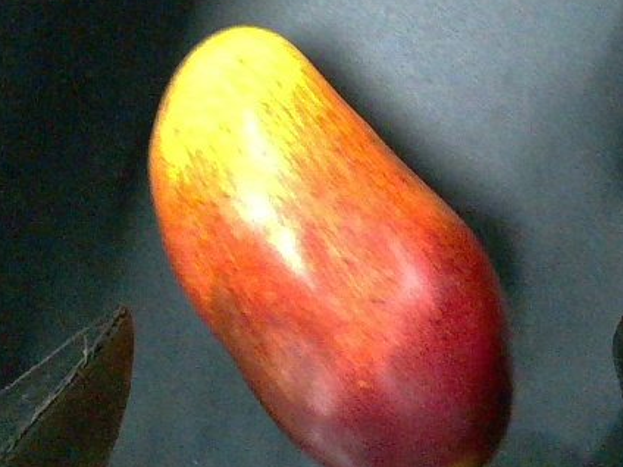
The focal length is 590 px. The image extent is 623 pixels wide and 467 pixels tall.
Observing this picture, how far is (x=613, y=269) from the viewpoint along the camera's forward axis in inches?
5.86

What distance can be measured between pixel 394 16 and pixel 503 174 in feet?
0.165

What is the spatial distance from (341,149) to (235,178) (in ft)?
0.074

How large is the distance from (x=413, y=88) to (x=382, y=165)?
40mm

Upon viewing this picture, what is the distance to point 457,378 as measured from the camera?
4.52 inches

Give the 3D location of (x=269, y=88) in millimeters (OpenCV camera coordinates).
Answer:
(-9, -30, 122)

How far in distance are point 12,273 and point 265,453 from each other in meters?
0.106

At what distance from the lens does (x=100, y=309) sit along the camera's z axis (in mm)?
197

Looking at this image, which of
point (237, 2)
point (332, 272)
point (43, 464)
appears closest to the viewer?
point (43, 464)

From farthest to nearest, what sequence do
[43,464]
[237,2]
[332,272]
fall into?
[237,2] > [332,272] > [43,464]

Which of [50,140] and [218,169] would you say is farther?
[50,140]

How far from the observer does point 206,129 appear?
0.121 metres

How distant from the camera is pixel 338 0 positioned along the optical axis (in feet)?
0.506

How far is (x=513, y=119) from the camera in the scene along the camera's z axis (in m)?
0.148

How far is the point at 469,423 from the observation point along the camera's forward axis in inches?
4.61

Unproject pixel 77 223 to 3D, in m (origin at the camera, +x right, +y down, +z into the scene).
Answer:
(-0.076, -0.003, 0.193)

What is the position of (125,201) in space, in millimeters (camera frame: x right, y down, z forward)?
(-59, -10, 186)

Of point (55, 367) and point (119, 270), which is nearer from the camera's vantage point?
point (55, 367)

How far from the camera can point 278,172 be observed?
117 millimetres

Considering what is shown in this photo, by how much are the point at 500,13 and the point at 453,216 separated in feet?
0.185

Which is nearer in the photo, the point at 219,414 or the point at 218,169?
the point at 218,169

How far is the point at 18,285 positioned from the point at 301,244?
135 millimetres

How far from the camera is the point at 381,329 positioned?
113mm
